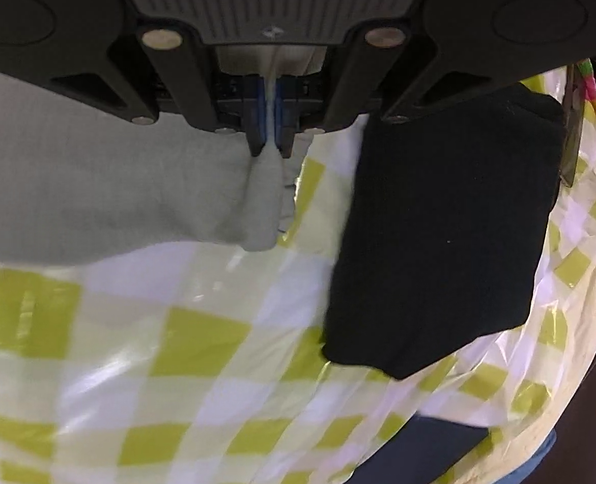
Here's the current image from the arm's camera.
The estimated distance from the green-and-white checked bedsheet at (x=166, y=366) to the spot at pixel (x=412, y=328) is 17.7 centimeters.
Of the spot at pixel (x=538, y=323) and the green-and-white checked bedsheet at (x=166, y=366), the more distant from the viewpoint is the spot at pixel (x=538, y=323).
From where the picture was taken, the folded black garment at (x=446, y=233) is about 25.0 centimeters away.
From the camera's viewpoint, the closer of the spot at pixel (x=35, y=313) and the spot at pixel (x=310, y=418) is the spot at pixel (x=35, y=313).
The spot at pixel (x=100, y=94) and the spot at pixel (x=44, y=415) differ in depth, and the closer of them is the spot at pixel (x=100, y=94).
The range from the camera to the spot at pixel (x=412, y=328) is 27.0 centimeters.
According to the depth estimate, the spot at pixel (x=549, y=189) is 27.2 centimeters from the camera.
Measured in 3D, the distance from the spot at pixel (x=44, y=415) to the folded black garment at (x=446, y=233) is 30.0 centimeters.
